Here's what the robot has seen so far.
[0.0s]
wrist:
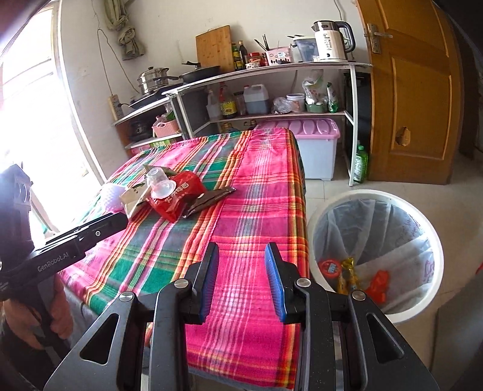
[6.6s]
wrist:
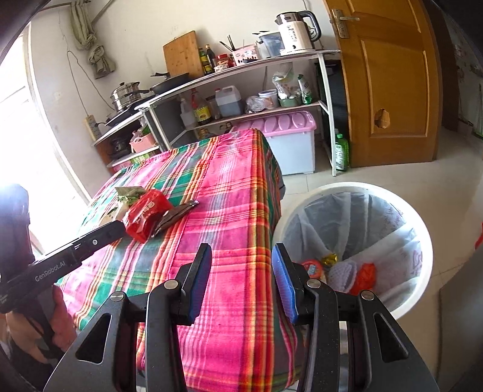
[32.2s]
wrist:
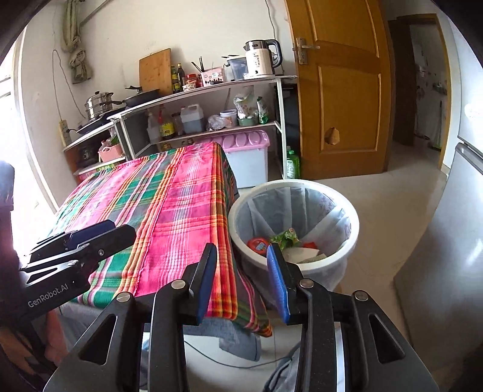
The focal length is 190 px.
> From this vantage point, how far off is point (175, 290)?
~7.1 centimetres
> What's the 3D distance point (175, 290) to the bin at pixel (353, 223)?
~31.3 centimetres
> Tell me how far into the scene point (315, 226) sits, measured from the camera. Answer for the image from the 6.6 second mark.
~31.8 centimetres
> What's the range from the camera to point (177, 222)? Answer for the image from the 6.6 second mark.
~27.6 centimetres
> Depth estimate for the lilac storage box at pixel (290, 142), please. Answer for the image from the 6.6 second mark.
~96.8 centimetres
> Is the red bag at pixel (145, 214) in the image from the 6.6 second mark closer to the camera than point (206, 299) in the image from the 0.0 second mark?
no
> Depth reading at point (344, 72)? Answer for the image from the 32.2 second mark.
~80.5 centimetres
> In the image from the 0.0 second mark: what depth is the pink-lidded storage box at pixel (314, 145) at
~94.6 centimetres
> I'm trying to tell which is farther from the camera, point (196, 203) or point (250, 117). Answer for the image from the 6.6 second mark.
point (250, 117)
